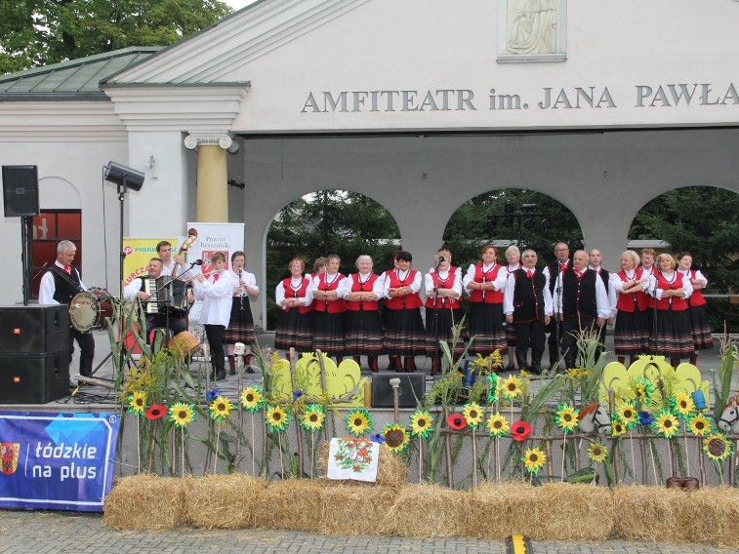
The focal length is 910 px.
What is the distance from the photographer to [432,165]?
16471 millimetres

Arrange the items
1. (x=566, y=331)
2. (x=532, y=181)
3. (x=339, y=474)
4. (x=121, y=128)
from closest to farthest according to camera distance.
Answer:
(x=339, y=474)
(x=566, y=331)
(x=121, y=128)
(x=532, y=181)

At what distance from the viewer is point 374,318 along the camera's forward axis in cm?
1079

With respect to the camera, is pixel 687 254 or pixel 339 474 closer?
pixel 339 474

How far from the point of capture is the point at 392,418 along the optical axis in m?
6.94

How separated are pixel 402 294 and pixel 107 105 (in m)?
5.83

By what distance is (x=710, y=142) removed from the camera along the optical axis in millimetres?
15783

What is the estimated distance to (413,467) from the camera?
6903 mm

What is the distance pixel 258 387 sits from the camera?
7.11 metres

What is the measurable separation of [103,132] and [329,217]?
1039cm

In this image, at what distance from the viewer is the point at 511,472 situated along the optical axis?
22.2 feet

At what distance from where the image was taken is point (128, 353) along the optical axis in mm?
7348

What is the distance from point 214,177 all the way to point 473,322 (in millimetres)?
4276

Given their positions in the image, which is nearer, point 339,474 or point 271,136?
point 339,474

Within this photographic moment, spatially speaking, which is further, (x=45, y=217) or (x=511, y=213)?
(x=511, y=213)

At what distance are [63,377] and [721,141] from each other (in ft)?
40.0

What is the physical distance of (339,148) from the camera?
1664cm

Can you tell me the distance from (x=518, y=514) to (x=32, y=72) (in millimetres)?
11689

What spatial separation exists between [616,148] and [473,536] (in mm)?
11310

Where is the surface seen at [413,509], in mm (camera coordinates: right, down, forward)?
(303, 1606, 6297)

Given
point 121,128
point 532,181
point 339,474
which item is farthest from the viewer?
point 532,181

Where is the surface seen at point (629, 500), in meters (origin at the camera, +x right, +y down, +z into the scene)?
(1.76, 1.52, 6.19)

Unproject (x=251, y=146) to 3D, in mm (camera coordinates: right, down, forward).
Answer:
(-2182, -2408, 16856)
